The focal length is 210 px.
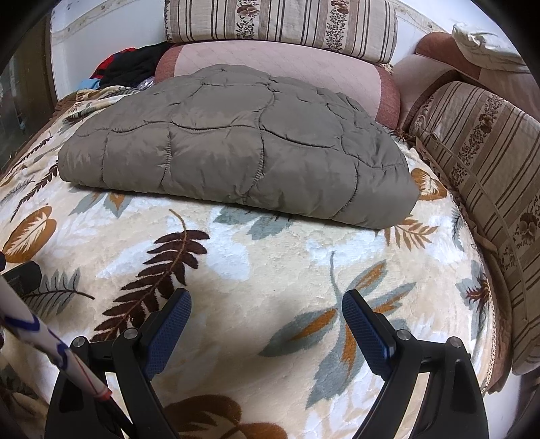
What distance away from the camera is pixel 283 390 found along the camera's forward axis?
127 millimetres

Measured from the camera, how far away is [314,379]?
0.440 ft

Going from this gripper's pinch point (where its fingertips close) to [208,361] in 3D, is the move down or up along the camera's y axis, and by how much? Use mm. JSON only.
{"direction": "down", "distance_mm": 64}

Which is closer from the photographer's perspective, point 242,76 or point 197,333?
point 197,333

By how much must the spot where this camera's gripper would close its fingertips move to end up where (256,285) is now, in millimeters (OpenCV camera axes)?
(-11, 11, 56)

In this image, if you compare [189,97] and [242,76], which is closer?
[189,97]

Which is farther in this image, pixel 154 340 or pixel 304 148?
pixel 304 148

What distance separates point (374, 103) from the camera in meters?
0.472

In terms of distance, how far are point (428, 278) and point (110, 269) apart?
364 millimetres

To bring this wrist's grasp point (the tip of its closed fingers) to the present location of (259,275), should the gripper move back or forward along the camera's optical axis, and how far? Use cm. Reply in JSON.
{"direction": "forward", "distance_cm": 6.3}

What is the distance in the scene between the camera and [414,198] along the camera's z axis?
7.99 inches

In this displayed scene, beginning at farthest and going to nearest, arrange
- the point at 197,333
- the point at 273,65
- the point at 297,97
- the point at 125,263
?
1. the point at 273,65
2. the point at 297,97
3. the point at 125,263
4. the point at 197,333

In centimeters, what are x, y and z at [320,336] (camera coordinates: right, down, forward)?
(4.6, 8.9, 15.8)

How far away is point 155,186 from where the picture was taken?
207 mm

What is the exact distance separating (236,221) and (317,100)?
0.671 feet

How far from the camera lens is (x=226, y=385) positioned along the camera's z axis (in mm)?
125

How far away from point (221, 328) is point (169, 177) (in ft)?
0.520

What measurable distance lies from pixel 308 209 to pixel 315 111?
127mm

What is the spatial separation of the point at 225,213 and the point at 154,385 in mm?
193

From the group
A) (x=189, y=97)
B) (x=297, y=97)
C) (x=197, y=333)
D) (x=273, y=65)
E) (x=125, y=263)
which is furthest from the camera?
(x=273, y=65)

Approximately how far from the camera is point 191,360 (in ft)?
0.437

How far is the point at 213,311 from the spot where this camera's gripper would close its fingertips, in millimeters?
65

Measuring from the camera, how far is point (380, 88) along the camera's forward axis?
44.9 cm

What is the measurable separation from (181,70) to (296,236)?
1.954ft

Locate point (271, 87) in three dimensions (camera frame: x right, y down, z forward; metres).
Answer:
(0.006, -0.199, 0.234)

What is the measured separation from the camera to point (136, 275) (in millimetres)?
169

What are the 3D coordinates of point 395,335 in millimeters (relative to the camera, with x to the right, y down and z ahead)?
(53, 43, 66)
